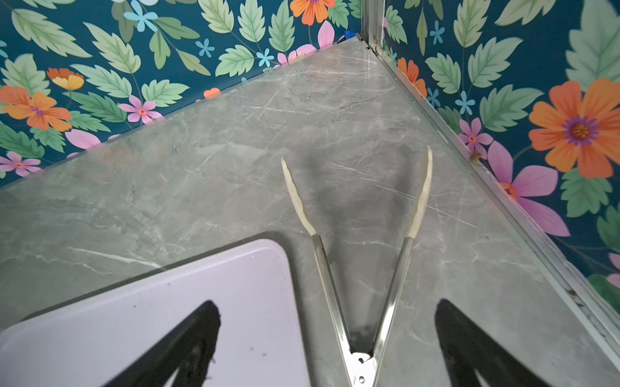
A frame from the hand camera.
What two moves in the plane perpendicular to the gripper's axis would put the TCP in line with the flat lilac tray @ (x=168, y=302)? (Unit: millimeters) left: 182mm, then down: 141mm
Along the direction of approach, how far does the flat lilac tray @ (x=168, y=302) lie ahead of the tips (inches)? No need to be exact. around 4in
